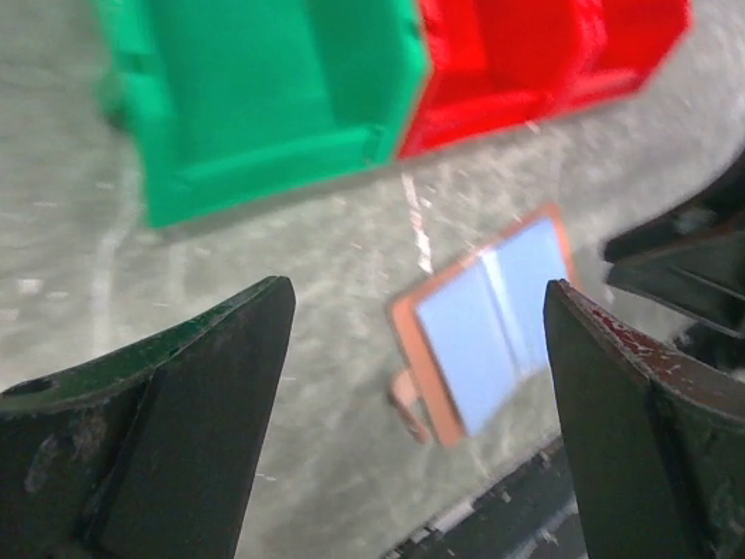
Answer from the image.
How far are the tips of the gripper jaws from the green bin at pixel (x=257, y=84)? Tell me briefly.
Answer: Estimated at 17.9 cm.
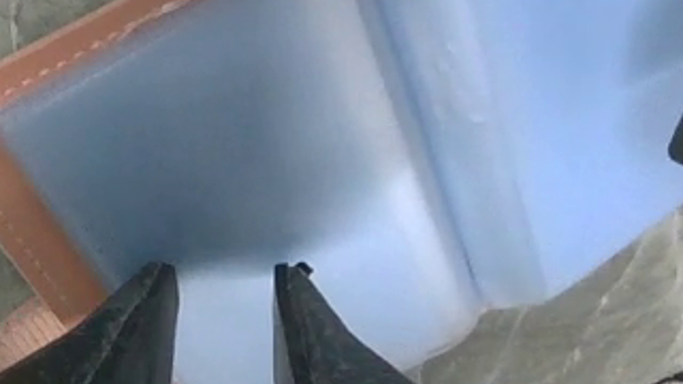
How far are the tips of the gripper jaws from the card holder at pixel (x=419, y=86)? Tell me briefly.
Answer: Estimated at 4.6 cm.
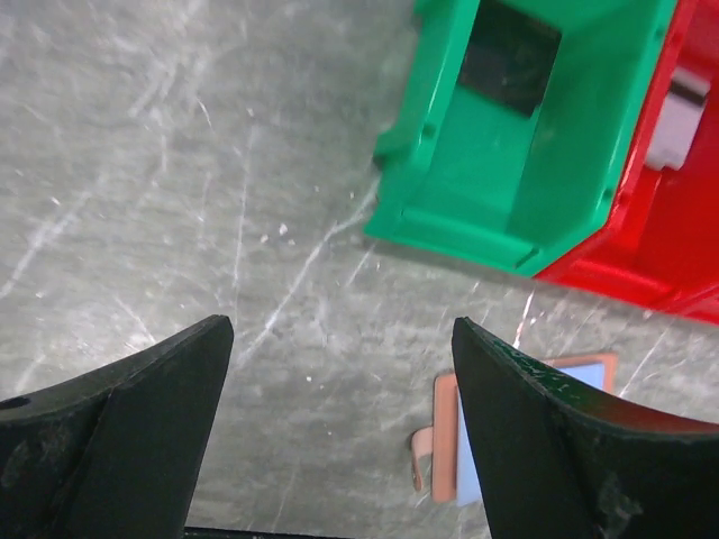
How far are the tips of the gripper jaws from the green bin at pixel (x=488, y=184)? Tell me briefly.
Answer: Estimated at 19.8 cm.
